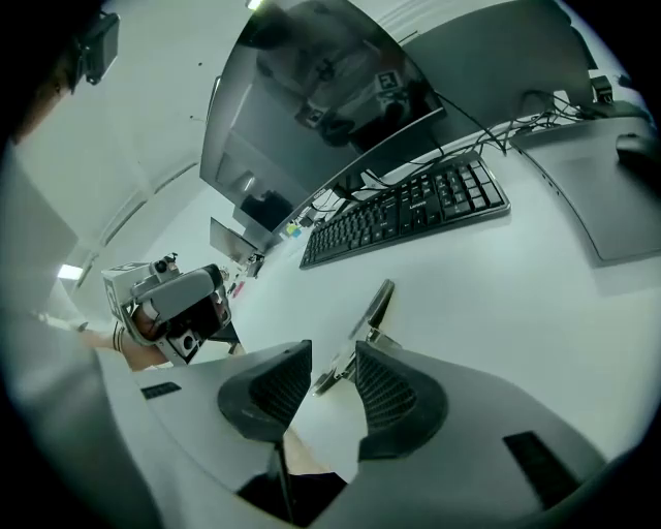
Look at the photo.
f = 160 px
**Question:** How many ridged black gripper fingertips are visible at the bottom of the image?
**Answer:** There are two ridged black gripper fingertips visible.

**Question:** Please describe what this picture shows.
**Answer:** The picture shows a fisheye view past a gripper's dark jaws towards a white desk with a black keyboard, a dark monitor and a slim metallic object, while a hand holds another device on the left.

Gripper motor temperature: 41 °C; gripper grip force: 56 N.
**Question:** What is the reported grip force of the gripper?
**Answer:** The reported grip force is 56 N.

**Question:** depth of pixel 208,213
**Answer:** Along the camera's viewing axis, pixel 208,213 is 2715 mm out.

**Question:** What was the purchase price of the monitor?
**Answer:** That cannot be determined from the photo.

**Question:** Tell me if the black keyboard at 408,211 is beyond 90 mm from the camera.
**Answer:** Yep.

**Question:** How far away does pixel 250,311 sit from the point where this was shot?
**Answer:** The depth of pixel 250,311 is 618 mm.

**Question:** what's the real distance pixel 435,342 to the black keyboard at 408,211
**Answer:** Between pixel 435,342 and the black keyboard at 408,211, the distance is 189 mm.

